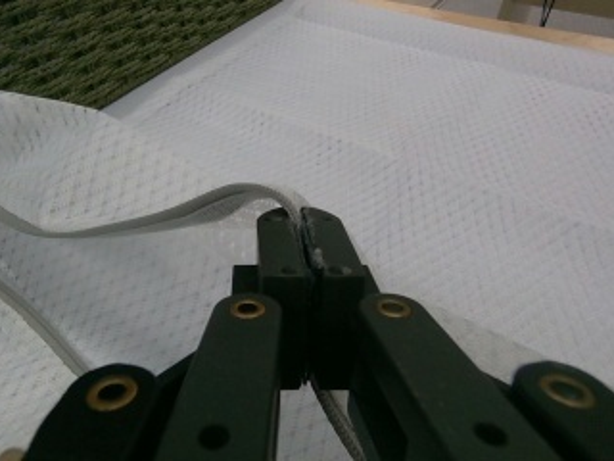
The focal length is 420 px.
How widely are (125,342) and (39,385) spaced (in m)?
0.035

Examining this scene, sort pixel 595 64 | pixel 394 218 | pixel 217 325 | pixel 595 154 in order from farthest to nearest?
pixel 595 64
pixel 595 154
pixel 394 218
pixel 217 325

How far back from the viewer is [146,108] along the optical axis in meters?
0.287

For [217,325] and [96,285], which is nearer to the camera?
[217,325]

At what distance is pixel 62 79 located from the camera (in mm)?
254

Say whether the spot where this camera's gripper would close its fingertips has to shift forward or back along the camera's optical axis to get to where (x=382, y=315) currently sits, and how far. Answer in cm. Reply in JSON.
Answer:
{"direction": "back", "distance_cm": 4.0}

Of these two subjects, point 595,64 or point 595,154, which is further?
point 595,64

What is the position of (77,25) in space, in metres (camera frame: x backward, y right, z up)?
(-0.250, -0.144, 0.129)

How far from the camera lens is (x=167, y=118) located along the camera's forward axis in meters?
0.279

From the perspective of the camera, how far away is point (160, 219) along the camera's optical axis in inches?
7.06

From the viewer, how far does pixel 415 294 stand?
0.610 feet

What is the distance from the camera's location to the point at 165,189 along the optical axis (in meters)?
0.204

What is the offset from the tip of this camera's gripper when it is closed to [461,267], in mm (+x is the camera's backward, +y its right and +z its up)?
(-83, 71, -11)

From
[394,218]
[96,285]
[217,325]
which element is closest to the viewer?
[217,325]

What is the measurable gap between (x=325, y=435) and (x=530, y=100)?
258 mm

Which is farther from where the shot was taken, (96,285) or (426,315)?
(96,285)

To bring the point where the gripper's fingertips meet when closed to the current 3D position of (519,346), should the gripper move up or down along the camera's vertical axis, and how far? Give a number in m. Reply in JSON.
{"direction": "down", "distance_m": 0.039}

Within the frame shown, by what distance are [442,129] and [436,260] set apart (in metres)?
0.106

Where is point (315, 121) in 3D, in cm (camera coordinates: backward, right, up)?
(-27.4, 0.5, 7.1)

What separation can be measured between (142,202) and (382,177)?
0.129 metres

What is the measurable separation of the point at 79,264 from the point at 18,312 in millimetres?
33

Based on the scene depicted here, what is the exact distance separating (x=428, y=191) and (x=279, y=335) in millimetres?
182

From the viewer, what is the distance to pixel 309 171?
0.241 metres

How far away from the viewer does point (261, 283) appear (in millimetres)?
80

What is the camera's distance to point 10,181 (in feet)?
0.696

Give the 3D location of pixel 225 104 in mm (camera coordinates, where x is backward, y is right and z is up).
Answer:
(-289, -58, 88)

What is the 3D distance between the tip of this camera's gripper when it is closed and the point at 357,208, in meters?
0.113
